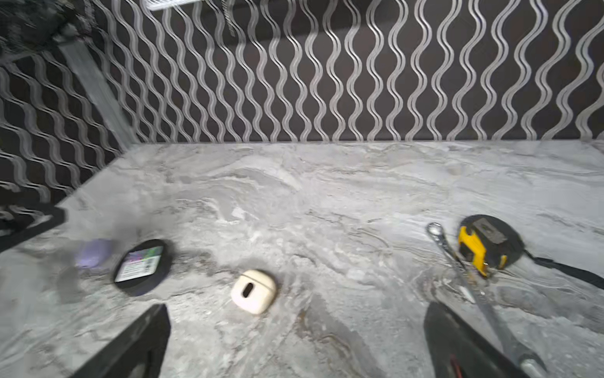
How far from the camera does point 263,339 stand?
31.6cm

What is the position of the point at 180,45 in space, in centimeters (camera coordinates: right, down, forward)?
(-29.2, -32.1, 60.4)

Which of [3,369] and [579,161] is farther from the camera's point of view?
[579,161]

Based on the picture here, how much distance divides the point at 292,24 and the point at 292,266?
44.3 cm

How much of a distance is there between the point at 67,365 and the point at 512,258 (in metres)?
0.553

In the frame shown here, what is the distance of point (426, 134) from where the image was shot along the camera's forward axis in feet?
1.929

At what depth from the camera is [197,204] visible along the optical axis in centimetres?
52.2

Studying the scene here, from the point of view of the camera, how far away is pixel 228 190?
1.765 ft

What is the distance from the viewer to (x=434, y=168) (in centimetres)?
48.8

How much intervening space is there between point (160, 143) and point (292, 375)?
2.462 feet

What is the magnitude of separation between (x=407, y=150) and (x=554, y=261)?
10.95 inches

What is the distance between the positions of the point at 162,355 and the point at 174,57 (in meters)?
0.702

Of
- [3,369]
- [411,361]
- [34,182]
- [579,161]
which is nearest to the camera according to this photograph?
[411,361]

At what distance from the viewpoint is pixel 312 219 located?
44.3 centimetres

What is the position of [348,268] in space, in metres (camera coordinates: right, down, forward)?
(0.063, 0.100, 0.364)

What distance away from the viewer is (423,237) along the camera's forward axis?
1.250ft

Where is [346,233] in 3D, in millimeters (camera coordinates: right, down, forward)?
(68, 62, 409)

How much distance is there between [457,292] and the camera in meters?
0.319

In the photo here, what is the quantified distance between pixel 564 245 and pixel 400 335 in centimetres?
24.3

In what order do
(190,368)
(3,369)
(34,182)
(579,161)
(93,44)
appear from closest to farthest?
(190,368)
(3,369)
(579,161)
(34,182)
(93,44)

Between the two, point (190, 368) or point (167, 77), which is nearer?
point (190, 368)

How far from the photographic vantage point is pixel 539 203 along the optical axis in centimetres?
39.3

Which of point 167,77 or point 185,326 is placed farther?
point 167,77
